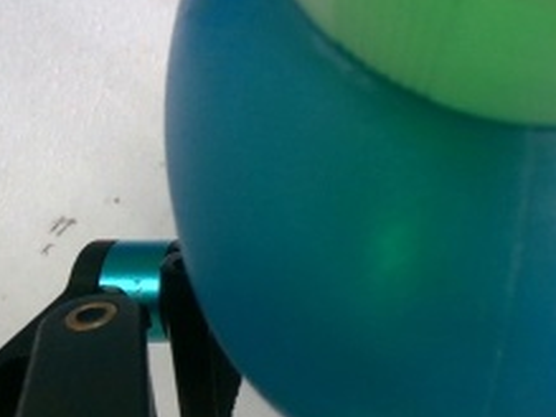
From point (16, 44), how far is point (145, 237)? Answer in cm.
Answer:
10.6cm
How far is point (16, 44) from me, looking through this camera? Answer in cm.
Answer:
24.5cm
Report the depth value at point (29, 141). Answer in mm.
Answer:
229mm
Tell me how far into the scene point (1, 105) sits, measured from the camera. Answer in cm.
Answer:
23.5cm
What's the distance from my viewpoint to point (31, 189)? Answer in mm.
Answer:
223mm
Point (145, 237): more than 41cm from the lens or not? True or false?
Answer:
false
